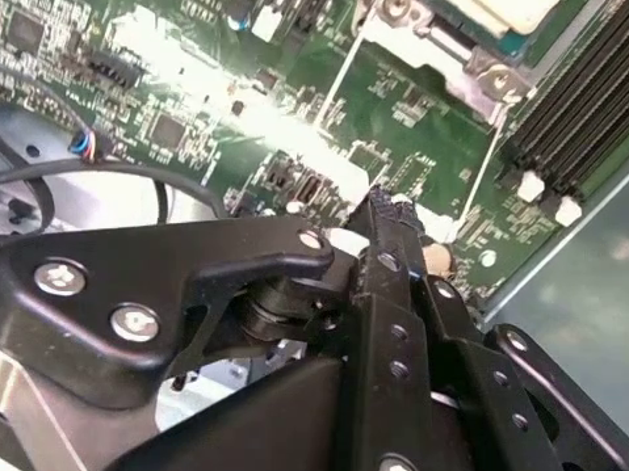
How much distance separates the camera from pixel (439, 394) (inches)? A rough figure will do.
4 in

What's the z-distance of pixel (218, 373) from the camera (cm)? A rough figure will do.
17 cm

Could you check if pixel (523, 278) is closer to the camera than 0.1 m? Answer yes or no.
No

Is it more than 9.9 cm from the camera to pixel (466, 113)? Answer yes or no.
Yes

